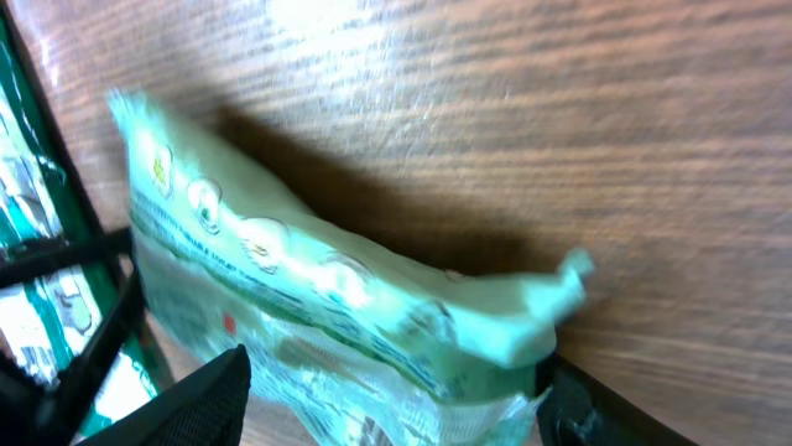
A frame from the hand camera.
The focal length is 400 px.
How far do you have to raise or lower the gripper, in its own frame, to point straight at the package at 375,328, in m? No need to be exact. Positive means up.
+0.02

